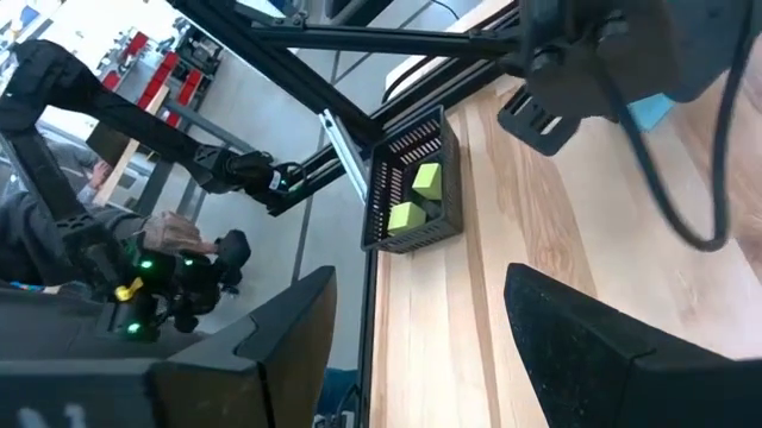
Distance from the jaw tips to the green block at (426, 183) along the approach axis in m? 0.314 m
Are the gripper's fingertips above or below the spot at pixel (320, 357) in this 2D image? above
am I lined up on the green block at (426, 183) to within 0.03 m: no
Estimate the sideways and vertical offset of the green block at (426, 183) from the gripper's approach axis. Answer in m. 0.032 m to the right, 0.060 m down
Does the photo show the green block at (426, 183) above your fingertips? yes
